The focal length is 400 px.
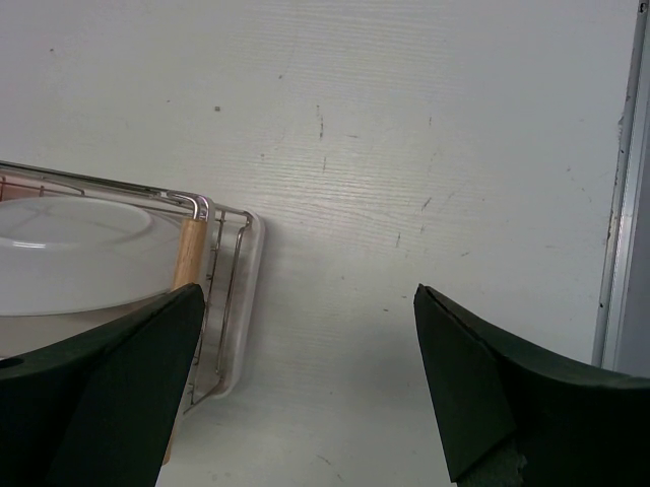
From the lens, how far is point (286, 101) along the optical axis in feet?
1.314

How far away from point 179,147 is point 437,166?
264 mm

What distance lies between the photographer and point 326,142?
395mm

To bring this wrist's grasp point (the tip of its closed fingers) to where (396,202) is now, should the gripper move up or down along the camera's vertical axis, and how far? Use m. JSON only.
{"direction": "up", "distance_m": 0.062}

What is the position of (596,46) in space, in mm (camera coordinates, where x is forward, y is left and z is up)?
(361, -249, 187)

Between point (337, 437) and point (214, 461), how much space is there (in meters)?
0.132

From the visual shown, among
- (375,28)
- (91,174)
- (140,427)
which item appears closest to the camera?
(140,427)

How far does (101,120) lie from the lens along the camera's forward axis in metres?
0.428

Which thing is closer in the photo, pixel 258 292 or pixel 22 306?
pixel 22 306

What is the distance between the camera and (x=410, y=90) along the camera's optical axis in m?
0.384

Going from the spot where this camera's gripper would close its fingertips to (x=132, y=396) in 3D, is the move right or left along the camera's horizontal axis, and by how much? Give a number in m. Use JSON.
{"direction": "left", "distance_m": 0.041}

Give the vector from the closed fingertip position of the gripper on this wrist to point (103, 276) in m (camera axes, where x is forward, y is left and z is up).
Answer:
(0.085, 0.126, 0.001)

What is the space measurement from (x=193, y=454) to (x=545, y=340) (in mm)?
368

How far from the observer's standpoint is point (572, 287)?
0.363 meters

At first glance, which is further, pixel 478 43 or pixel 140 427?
pixel 478 43

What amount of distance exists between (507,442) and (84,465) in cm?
8.4

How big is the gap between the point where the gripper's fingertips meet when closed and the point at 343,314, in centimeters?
24.8

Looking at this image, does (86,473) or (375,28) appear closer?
(86,473)

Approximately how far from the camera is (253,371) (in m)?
0.403

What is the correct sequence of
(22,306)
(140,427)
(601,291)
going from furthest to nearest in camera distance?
(601,291) > (22,306) > (140,427)

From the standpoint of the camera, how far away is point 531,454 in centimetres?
6.9

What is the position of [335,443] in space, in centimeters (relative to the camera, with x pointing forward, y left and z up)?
(39.2, -1.0, -19.3)

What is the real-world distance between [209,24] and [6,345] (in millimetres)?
347

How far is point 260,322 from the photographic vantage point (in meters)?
0.403

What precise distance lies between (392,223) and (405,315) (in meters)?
0.089

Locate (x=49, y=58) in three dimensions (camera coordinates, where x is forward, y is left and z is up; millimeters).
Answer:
(437, 307, 213)

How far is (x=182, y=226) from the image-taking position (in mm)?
223
